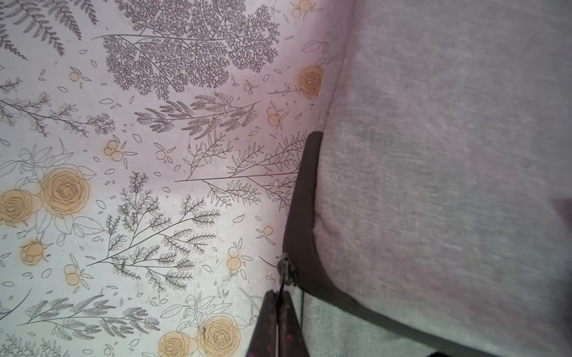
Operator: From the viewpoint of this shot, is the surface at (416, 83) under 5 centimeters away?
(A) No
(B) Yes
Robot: (A) No
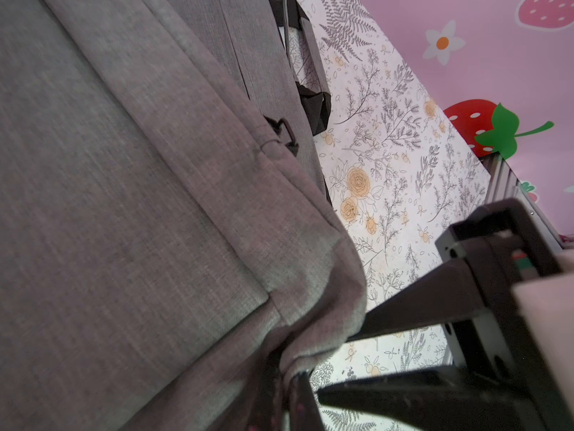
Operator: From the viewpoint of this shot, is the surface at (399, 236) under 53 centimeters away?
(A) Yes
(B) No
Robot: (A) Yes
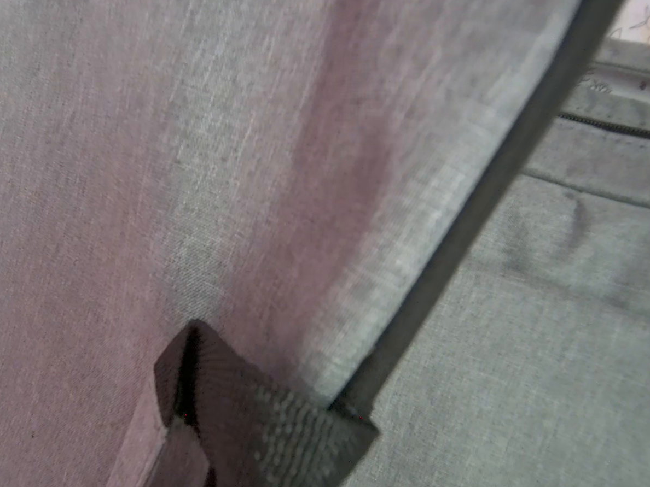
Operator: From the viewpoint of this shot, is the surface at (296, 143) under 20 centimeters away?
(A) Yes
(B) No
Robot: (A) Yes
